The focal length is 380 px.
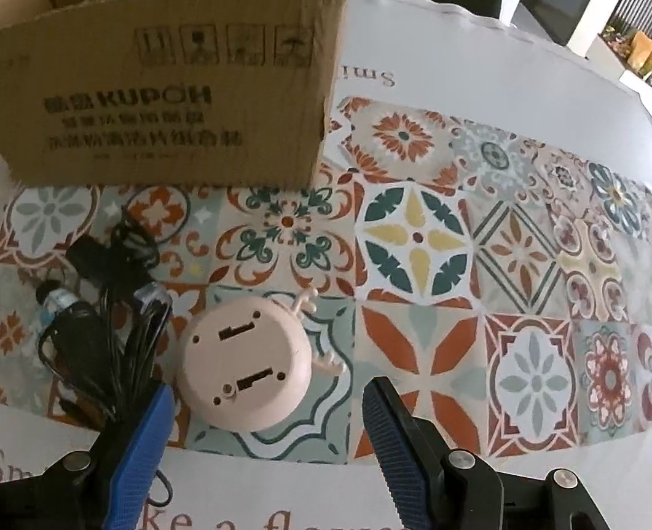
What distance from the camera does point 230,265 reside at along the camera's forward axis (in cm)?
23.1

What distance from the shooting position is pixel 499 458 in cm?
20.4

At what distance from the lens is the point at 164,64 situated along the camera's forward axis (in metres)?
0.15

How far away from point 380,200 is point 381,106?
0.11 m

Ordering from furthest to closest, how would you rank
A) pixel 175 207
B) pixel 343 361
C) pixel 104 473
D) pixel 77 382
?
pixel 175 207 > pixel 343 361 > pixel 77 382 > pixel 104 473

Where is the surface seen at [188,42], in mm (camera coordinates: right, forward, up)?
(-58, 143, 103)

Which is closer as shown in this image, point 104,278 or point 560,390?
point 104,278

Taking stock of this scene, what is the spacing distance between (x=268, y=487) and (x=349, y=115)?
283mm

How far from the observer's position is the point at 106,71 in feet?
0.49

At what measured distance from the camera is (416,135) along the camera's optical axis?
308 mm

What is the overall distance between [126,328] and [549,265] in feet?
1.03

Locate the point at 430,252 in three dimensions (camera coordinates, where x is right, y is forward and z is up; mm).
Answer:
(73, 258, 9)

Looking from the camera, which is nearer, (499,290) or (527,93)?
(499,290)

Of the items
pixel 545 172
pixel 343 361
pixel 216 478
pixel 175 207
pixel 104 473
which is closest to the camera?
pixel 104 473

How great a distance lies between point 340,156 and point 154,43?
0.555 ft

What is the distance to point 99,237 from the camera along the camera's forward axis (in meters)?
0.23

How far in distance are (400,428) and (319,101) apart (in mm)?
158

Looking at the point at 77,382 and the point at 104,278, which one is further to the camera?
the point at 104,278

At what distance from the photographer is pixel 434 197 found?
28.0cm

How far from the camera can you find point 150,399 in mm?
97

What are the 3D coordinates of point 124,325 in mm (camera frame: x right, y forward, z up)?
(-121, 205, -36)

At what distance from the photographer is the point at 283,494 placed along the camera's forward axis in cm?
17.9

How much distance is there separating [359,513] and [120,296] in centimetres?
18.3
